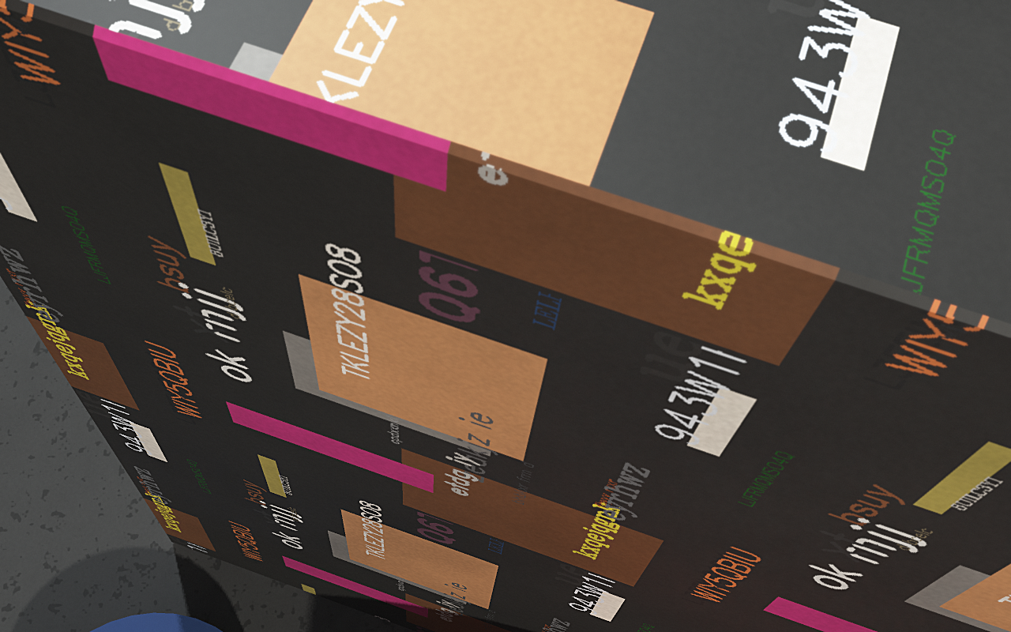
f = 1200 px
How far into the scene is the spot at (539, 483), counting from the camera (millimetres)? 170 mm
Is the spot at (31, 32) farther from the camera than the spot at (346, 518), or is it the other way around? the spot at (346, 518)
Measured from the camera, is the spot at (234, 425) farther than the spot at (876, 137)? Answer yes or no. yes
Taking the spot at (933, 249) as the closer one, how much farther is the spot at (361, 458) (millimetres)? 84 mm
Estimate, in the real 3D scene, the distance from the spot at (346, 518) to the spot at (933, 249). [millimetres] 141 mm
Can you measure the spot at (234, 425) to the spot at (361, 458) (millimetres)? 23 mm
